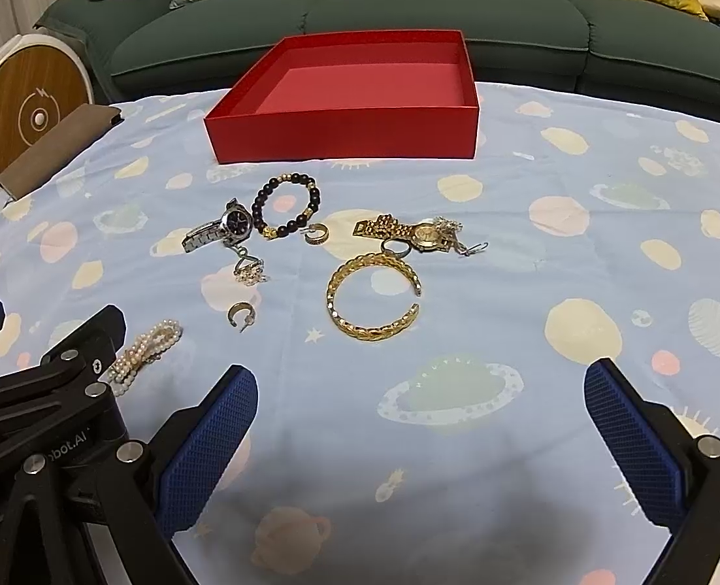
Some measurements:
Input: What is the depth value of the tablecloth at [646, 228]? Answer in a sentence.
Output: The tablecloth at [646, 228] is at a depth of 24.8 cm.
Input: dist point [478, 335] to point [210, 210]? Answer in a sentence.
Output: Going straight from point [478, 335] to point [210, 210] covers 23.4 cm.
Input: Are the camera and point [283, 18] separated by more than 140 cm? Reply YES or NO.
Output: NO
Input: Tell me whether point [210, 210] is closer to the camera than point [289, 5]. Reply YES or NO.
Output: YES
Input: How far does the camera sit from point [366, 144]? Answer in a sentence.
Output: The depth at point [366, 144] is 32.1 cm.
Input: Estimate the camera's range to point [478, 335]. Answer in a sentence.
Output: From the viewpoint of this photo, point [478, 335] is 21.7 cm away.
